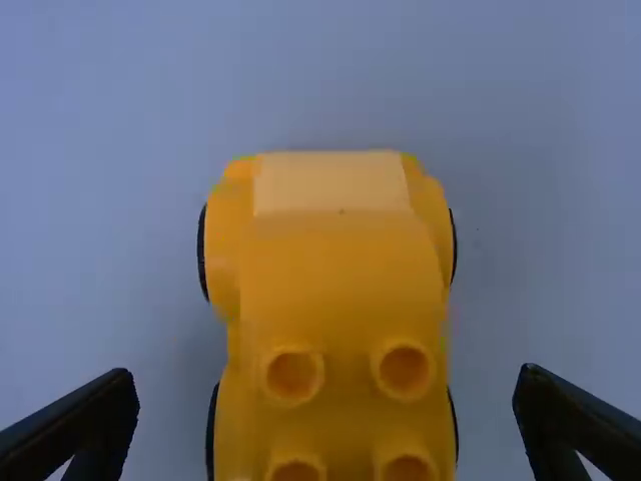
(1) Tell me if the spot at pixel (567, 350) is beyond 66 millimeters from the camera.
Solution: Yes.
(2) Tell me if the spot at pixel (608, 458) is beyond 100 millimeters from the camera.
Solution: No.
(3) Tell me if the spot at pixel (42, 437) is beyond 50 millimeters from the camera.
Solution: Yes.
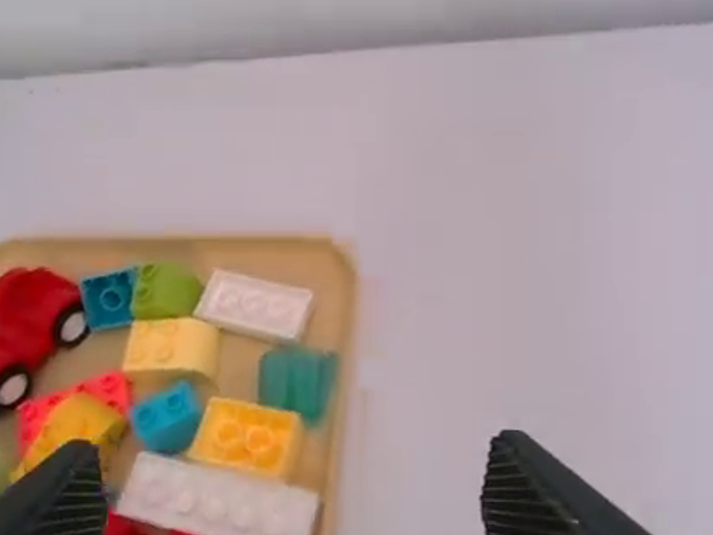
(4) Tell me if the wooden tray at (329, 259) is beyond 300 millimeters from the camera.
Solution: Yes.
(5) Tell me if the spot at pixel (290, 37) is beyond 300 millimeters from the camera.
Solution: Yes.
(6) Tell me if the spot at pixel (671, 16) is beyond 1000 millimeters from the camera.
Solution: No.
